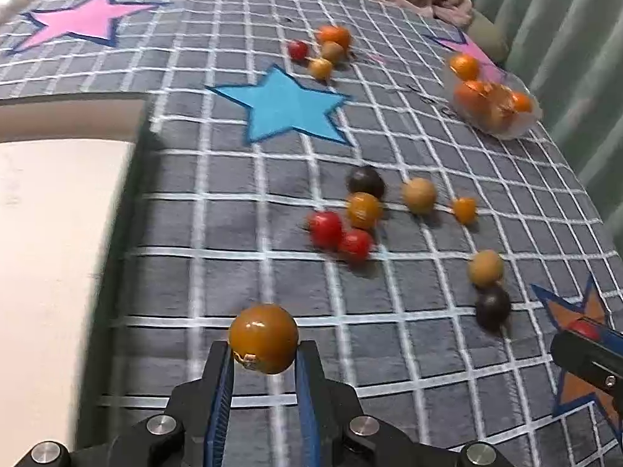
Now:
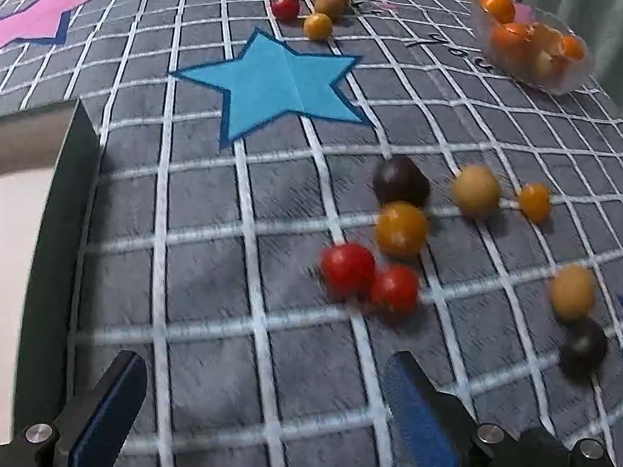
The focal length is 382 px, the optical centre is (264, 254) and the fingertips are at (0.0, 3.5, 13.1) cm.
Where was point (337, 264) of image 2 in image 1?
[318, 225]
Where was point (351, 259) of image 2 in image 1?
[327, 223]
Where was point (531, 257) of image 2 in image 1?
[457, 245]
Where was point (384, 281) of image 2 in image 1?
[348, 239]
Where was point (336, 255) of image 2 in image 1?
[318, 219]
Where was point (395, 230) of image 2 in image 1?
[358, 208]
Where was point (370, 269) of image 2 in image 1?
[340, 232]
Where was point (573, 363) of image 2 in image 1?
[485, 317]
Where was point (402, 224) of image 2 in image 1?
[364, 205]
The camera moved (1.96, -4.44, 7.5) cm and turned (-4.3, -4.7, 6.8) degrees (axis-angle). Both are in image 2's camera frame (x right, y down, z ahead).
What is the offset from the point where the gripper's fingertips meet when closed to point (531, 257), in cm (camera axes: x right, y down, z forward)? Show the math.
Match in image 1: (457, 245)
Lens distortion: too large to triangulate
Depth by eye ≈ 16.2 cm
Right of the camera ≈ 13.7 cm
Down from the camera ≈ 0.1 cm
Offset = (right, down, depth) - fingertips = (13.7, 0.1, 16.2) - (0.0, 3.5, 13.1) = (13.7, -3.4, 3.1) cm
If I closed now, would that point be between the fingertips? no
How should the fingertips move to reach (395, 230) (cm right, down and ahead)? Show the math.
Match in image 1: (358, 208)
Lens distortion: small
Without the rotation = (358, 208) rotated by (4.3, 4.7, -6.8) degrees = (385, 164)
Shift in y = 164 - 230 = -66 px
Pixels from centre = 164 - 254 = -90 px
Depth = (focal length × move down - pixels from centre × move ahead) / shift = (382 × (-4.44) - (-90) × 7.5) / (-66) = (-1696.08 - (-675)) / (-66) = -1021.08 / (-66) = 15.5 cm
Right of the camera ≈ 5.5 cm
Down from the camera ≈ -1.0 cm
Offset = (right, down, depth) - fingertips = (5.5, -1.0, 15.5) - (0.0, 3.5, 13.1) = (5.5, -4.5, 2.4) cm
If I closed now, would that point be between the fingertips? no
